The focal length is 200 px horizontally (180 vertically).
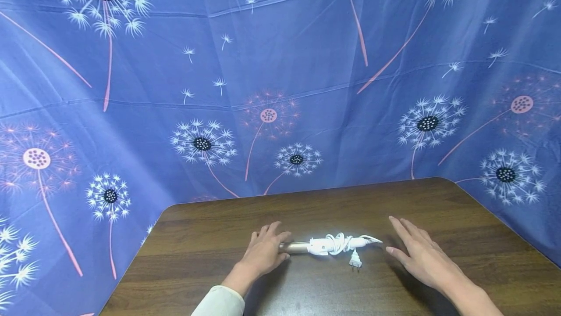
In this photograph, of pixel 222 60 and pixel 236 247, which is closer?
pixel 222 60

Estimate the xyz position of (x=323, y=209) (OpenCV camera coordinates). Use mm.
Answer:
(155, 182, 646)

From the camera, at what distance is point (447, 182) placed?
669 millimetres

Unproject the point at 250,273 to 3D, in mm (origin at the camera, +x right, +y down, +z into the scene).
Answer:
(-47, 238, 381)

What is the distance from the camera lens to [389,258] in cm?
49.1

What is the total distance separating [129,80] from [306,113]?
1.371 feet

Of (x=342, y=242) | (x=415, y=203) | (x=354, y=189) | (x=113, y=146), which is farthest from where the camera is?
(x=354, y=189)

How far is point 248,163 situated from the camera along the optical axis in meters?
0.622

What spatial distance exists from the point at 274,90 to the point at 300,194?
16.66 inches

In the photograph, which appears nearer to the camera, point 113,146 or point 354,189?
point 113,146

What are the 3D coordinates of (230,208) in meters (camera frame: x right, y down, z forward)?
(-0.157, 0.194, 0.716)

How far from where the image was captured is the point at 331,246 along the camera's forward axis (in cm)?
50.2

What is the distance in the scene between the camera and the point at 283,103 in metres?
0.490

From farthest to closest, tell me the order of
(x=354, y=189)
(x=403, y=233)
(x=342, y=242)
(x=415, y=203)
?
(x=354, y=189) > (x=415, y=203) > (x=342, y=242) > (x=403, y=233)

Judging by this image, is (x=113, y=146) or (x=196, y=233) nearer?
(x=113, y=146)

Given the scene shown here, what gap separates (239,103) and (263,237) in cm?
35.3

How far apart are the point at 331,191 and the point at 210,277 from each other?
466mm

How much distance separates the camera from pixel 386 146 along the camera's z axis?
1.992 ft

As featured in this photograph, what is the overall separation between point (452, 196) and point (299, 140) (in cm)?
50.7

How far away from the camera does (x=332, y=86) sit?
469 mm

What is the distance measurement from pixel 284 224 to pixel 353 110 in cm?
41.1

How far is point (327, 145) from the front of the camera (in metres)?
0.590

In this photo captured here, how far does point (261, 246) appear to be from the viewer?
44.1 cm
